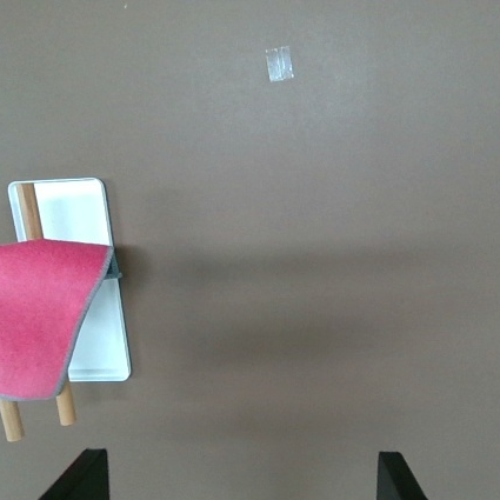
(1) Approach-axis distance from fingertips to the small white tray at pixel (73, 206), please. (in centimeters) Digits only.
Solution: 35.8
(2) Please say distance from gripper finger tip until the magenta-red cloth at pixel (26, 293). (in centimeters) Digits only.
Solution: 33.3
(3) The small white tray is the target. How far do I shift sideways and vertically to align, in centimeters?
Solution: left: 21.6, up: 12.2
